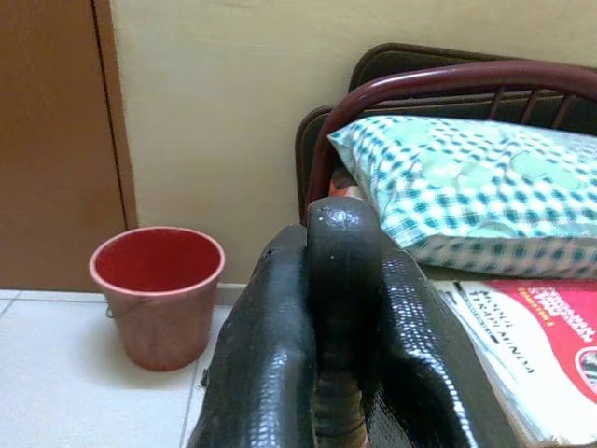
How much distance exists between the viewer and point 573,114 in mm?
849

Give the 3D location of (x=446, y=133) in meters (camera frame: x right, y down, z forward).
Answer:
(0.240, -0.140, 0.629)

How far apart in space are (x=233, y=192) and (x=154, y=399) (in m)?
0.532

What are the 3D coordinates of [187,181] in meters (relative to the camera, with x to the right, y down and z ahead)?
(-0.294, -0.096, 0.982)

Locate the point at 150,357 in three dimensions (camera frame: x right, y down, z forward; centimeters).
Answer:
(-37.0, 34.1, 93.4)

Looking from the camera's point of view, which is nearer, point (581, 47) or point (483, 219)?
point (483, 219)

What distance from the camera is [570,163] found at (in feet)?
1.885

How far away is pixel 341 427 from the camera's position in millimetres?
80

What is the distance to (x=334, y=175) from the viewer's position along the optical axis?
0.809 metres

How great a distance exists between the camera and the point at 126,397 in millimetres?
888

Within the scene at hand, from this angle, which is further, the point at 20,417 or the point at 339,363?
the point at 20,417

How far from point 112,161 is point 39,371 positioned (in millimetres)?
540

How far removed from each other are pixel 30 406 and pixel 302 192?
790mm

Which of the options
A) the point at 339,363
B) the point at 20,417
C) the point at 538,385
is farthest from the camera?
the point at 20,417

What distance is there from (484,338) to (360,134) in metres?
0.418

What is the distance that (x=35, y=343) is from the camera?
3.249ft

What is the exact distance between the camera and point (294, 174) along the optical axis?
3.216 ft

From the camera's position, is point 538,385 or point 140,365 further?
point 140,365

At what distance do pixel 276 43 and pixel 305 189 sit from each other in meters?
0.336

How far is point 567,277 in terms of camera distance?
51.8 cm

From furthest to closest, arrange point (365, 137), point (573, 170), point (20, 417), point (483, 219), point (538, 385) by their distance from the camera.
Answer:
point (20, 417) → point (365, 137) → point (573, 170) → point (483, 219) → point (538, 385)

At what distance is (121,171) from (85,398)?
0.544m

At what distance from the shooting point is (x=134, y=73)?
0.852 metres
